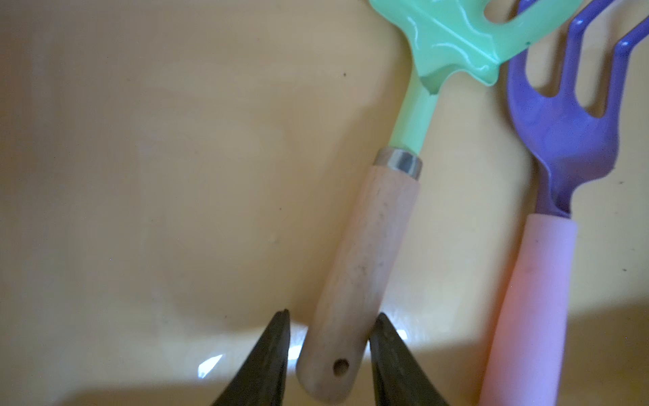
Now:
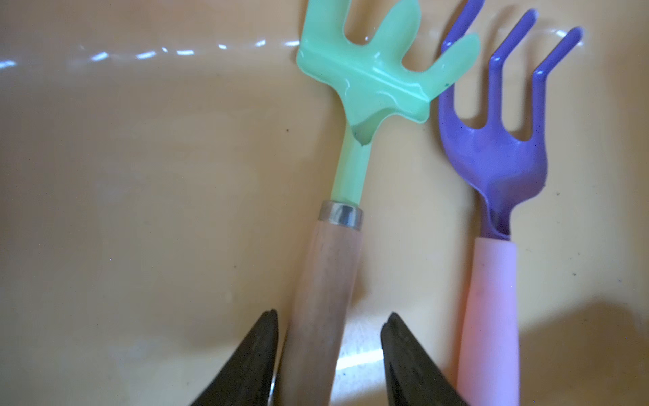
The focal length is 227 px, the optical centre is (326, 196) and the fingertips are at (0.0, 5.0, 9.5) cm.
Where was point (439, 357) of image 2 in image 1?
[473, 331]
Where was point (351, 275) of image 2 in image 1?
[405, 225]
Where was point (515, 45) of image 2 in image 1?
[603, 9]
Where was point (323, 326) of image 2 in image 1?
[371, 272]
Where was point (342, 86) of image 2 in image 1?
[411, 31]
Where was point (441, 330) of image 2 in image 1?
[479, 305]
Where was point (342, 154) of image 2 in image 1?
[404, 103]
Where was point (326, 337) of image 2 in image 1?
[373, 286]
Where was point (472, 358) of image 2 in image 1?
[512, 334]
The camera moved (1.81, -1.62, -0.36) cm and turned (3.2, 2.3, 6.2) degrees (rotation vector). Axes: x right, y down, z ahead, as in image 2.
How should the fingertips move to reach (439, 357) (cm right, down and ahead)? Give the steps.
In image 1: (473, 331)
Lens distortion: small
Corrected for the turn = (473, 331) rotated by (-3.2, -2.3, -6.2) degrees = (479, 328)
Shift in x = 479 − 439 = 40 px
Pixels from centre = 479 − 326 = 153 px
Depth = (focal length × move right − pixels from centre × move ahead) / shift = (227 × 1.81 − 153 × (-0.36)) / 40 = (410.87 − (-55.08)) / 40 = 465.95 / 40 = 11.6 cm
Right of the camera ≈ 5.8 cm
Down from the camera ≈ 7.7 cm
From the fingertips = (right, down, depth) − fingertips = (5.8, 7.7, 11.6) − (0.0, 5.0, 9.5) = (5.8, 2.7, 2.1) cm
Would closing now pinch that exact spot? no
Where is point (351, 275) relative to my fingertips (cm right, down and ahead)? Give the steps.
In image 1: (405, 225)
Lens distortion: small
Corrected for the turn = (405, 225) rotated by (-3.2, -2.3, -6.2) degrees = (399, 229)
Shift in x = 399 − 351 = 48 px
Pixels from centre = 399 − 326 = 73 px
Depth = (focal length × move right − pixels from centre × move ahead) / shift = (227 × 1.81 − 73 × (-0.36)) / 48 = (410.87 − (-26.28)) / 48 = 437.15 / 48 = 9.1 cm
Right of the camera ≈ 1.0 cm
Down from the camera ≈ 2.9 cm
From the fingertips = (right, down, depth) − fingertips = (1.0, 2.9, 9.1) − (0.0, 5.0, 9.5) = (1.0, -2.1, -0.4) cm
Would closing now pinch that exact spot? no
